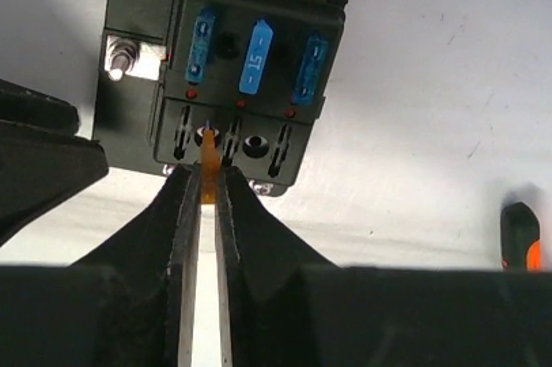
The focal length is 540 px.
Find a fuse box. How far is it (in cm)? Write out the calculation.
Pixel: (234, 75)
Edges: (102, 31), (329, 75)
Size in pixels = √((329 − 102)² + (75 − 31)²) = 231 px
True size ≈ 7.1 cm
Depth = focal length × true size / size in pixels = 540 × 7.1 / 231 = 16.6 cm
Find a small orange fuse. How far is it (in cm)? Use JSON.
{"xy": [212, 152], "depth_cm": 14.8}
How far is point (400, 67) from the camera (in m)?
0.17
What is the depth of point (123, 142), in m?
0.18
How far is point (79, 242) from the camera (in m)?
0.21
